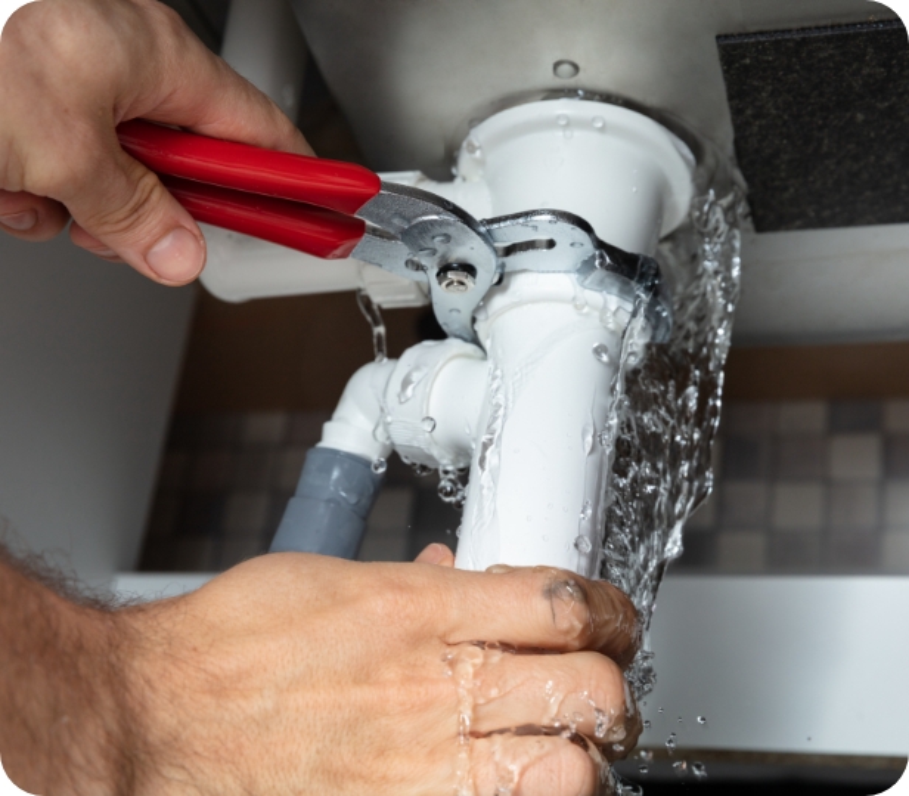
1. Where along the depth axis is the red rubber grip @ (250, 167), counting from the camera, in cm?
approximately 45.1cm
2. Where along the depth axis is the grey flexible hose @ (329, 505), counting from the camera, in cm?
approximately 52.0cm
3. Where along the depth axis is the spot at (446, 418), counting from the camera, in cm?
approximately 48.7cm
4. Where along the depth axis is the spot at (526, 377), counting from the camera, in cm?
approximately 46.3cm
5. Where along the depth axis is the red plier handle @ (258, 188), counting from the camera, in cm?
approximately 45.5cm
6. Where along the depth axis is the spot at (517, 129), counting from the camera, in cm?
approximately 49.1cm
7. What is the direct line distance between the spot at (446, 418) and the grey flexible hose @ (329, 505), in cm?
approximately 5.7cm
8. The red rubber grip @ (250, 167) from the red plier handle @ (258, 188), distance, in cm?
approximately 0.7cm
